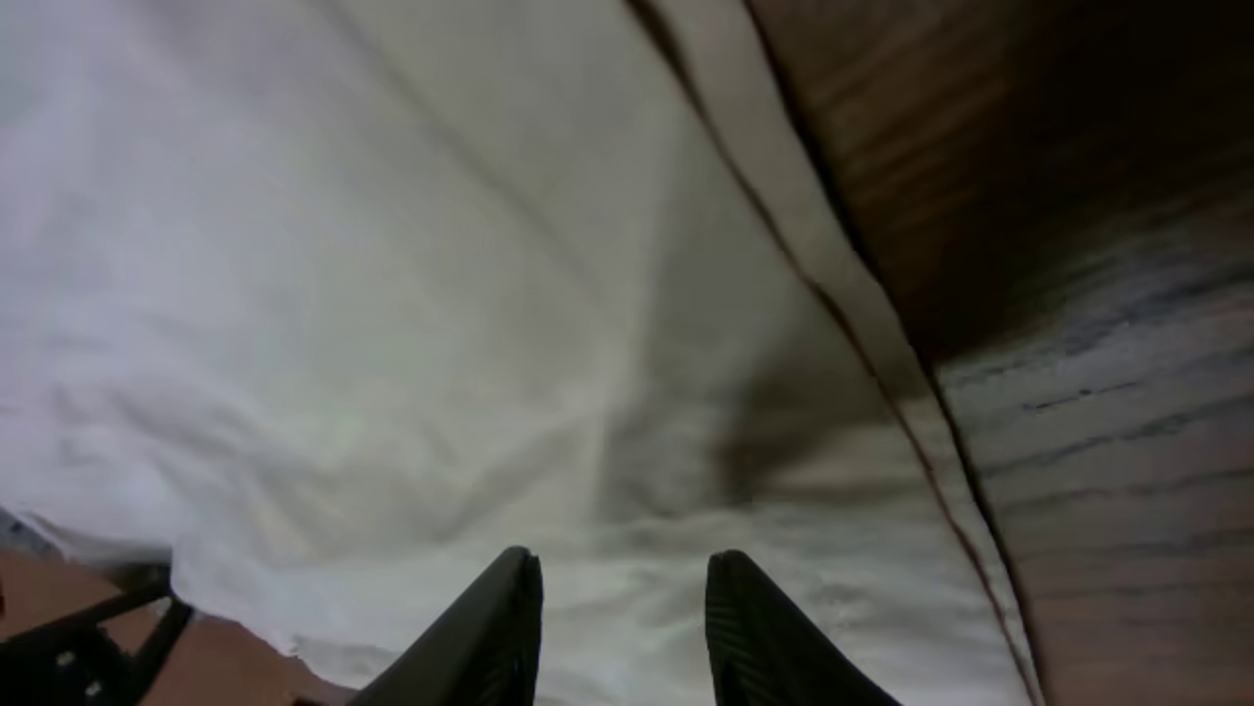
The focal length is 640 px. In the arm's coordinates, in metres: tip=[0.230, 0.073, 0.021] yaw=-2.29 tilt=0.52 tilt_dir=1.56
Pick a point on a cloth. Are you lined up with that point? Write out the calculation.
Cloth: at (445, 310)
Going straight down, the gripper lands at: (694, 425)
Error right in the image ≈ -0.053 m
Error up in the image ≈ 0.009 m
Image right, in the arm's axes = (cos(yaw), sin(yaw)) = (cos(-2.29), sin(-2.29)) = (-0.659, -0.752)
Image up, in the arm's axes = (-sin(yaw), cos(yaw)) = (0.752, -0.659)
Move = error right * image right + error up * image up = -0.053 * (-0.659, -0.752) + 0.009 * (0.752, -0.659) = (0.042, 0.034) m
Target = tip + move = (0.230, 0.073) + (0.042, 0.034) = (0.272, 0.107) m
Length of the move = sqrt(0.042^2 + 0.034^2) = 0.054 m
Lined up (within 0.02 m)? 0.054 >= 0.02, so no
